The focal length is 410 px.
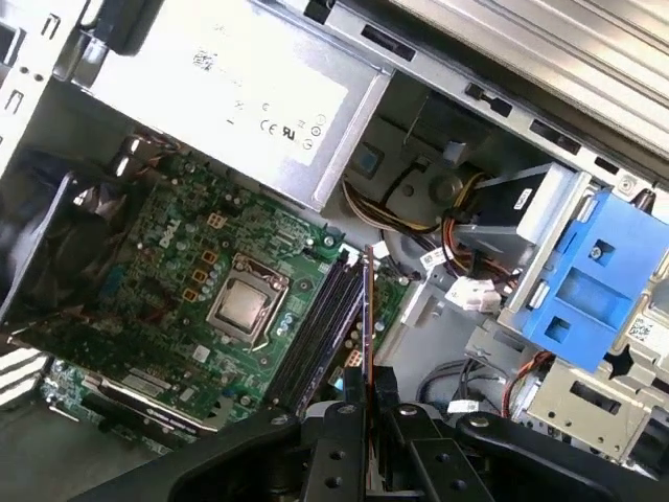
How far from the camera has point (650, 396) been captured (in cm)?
21.5

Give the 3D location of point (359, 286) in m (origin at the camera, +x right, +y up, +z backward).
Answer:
(0.020, -0.025, -0.344)

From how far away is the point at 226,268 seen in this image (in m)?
0.351

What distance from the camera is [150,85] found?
202mm

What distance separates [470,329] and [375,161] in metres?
0.174

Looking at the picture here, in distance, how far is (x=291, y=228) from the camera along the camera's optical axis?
351 millimetres

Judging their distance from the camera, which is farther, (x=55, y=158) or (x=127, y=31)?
(x=55, y=158)

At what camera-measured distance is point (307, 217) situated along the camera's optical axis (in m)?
0.357

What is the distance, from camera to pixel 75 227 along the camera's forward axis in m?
0.236

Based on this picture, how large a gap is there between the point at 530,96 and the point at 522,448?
160 millimetres

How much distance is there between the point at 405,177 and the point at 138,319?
0.260m

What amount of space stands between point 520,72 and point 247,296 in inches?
10.08

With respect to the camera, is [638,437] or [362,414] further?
[638,437]

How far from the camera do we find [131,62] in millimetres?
201

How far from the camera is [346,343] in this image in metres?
0.346

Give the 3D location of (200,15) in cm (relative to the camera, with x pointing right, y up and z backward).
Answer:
(-6.6, 11.8, -20.0)

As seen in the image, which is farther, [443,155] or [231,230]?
[231,230]

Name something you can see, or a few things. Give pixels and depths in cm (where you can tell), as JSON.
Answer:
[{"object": "power supply", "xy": [241, 85], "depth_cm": 20.3}, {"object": "processor socket", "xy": [246, 305], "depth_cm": 35.0}, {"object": "blue caddy", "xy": [591, 272], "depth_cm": 20.0}, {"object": "stick", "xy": [365, 315]}, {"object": "green motherboard", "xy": [158, 241], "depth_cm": 35.0}]
